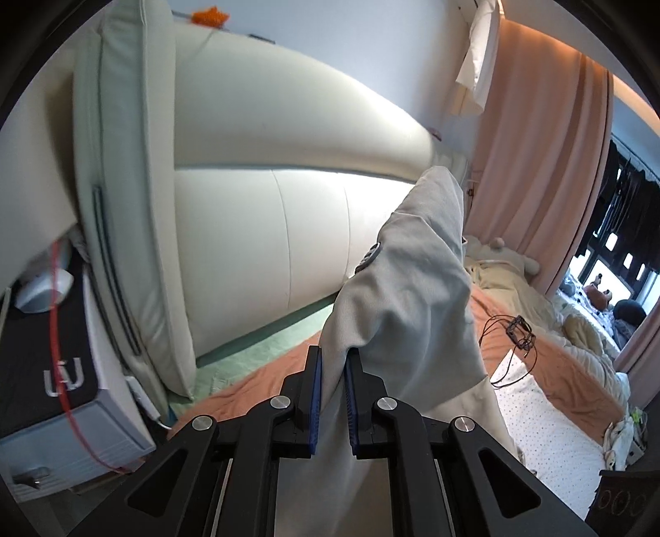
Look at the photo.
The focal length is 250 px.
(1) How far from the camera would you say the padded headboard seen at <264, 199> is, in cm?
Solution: 48.0 centimeters
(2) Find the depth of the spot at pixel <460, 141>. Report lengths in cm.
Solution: 131.6 centimeters
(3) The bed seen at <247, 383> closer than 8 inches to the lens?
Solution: no
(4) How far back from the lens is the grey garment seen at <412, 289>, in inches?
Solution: 4.7 inches
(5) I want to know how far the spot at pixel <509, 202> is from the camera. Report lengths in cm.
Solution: 125.8 centimeters
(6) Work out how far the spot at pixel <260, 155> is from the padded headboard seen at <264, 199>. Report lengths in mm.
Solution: 93 millimeters
